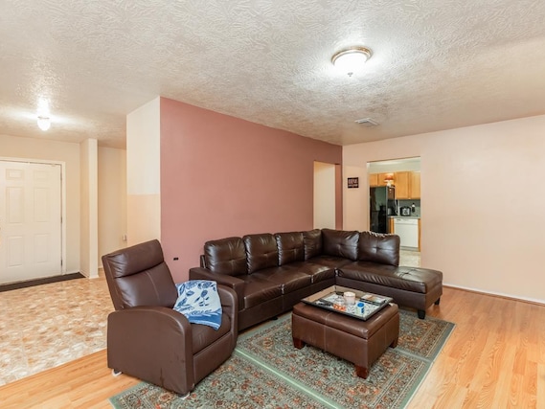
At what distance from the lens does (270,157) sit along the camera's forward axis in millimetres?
4562

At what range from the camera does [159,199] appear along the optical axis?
10.3ft

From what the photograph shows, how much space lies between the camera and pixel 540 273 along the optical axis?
4.02 meters

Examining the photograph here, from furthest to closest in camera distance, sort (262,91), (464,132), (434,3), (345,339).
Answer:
(464,132)
(262,91)
(345,339)
(434,3)

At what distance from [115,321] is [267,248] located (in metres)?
2.15

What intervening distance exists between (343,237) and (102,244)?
479 cm

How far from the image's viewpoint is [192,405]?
6.21 feet

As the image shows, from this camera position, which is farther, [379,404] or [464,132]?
[464,132]

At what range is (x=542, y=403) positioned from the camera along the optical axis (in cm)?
202

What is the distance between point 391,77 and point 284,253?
2.60 m

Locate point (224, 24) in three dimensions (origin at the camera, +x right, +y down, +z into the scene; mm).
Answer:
(-317, -1180, 1832)

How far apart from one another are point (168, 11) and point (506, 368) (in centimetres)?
369

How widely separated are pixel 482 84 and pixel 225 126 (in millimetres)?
2898

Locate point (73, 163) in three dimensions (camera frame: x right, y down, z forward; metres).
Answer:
(-3.88, -0.80, 5.30)

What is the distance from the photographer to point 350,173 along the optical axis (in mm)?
5983

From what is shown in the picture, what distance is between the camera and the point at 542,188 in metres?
4.01

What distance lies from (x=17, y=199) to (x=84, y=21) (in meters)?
4.51

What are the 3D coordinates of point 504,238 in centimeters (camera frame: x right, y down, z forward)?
(337, 50, 427)

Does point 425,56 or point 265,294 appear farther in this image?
point 265,294

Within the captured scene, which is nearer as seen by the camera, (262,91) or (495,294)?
(262,91)

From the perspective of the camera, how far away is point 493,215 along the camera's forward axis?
4350 millimetres

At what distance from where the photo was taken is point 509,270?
4.23m

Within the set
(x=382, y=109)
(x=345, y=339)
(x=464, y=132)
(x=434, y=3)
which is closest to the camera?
(x=434, y=3)
